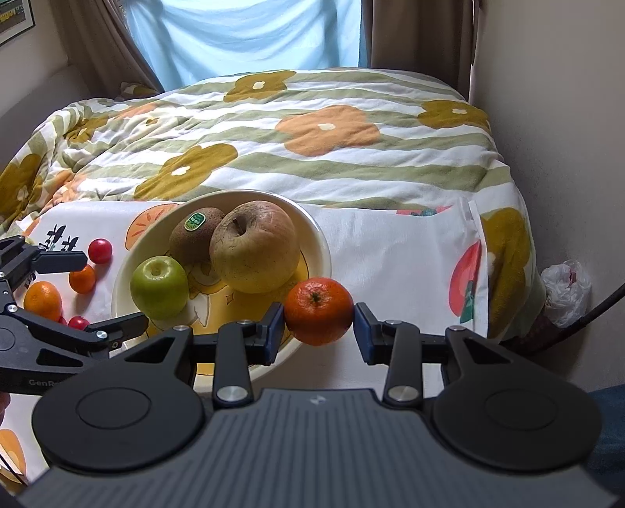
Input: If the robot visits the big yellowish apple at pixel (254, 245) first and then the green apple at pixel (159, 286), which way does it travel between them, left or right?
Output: Left.
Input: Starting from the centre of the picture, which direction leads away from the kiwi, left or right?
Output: Right.
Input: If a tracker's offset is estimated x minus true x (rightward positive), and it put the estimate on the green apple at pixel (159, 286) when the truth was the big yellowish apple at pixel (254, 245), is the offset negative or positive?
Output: Negative.
